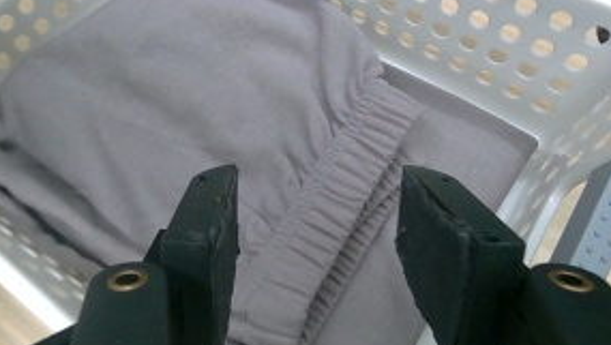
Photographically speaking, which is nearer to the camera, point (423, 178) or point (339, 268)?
point (423, 178)

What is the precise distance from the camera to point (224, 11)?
10.30 inches

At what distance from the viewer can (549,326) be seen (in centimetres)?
6.2

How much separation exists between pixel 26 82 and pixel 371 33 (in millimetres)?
188

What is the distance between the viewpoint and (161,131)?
9.16 inches

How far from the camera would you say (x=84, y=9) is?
28.2cm

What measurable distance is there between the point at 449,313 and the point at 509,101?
0.626 ft

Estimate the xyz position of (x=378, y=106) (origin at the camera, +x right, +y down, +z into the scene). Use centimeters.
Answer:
(3.3, -3.1, 21.9)

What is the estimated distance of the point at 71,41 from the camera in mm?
249

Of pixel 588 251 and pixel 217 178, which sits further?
pixel 588 251

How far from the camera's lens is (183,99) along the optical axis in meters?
0.237

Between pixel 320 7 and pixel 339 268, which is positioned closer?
pixel 339 268

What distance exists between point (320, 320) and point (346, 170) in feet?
0.218

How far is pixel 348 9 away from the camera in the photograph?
10.09 inches

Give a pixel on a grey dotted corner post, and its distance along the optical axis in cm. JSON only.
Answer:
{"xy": [605, 213], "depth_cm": 14.4}

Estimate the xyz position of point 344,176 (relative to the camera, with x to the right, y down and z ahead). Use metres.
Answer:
(0.017, 0.002, 0.211)

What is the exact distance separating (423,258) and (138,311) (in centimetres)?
5.3

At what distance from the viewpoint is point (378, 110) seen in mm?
218
